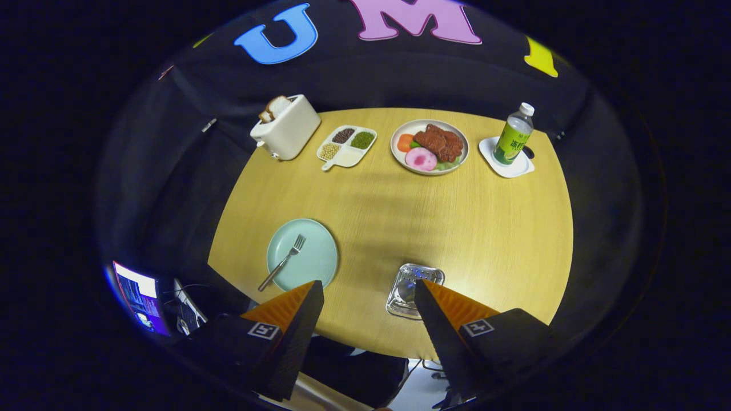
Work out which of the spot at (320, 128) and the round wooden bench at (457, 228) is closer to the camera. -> the round wooden bench at (457, 228)
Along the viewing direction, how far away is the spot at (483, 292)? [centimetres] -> approximately 29.1 centimetres
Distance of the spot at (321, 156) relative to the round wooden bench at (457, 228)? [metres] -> approximately 0.426 metres
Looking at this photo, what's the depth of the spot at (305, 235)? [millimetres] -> approximately 434 millimetres
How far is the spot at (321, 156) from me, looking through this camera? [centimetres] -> approximately 51.5 centimetres
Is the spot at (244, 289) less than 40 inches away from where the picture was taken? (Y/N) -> Y
